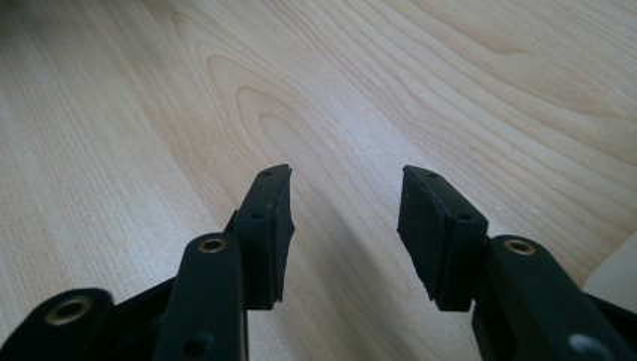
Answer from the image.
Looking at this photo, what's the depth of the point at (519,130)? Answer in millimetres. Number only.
148
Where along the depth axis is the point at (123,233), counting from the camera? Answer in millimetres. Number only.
138
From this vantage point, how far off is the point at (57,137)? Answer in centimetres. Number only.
16
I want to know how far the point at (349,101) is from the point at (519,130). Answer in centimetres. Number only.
8
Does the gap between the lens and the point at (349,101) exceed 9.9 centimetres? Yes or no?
Yes.
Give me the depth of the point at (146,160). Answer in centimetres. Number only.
15
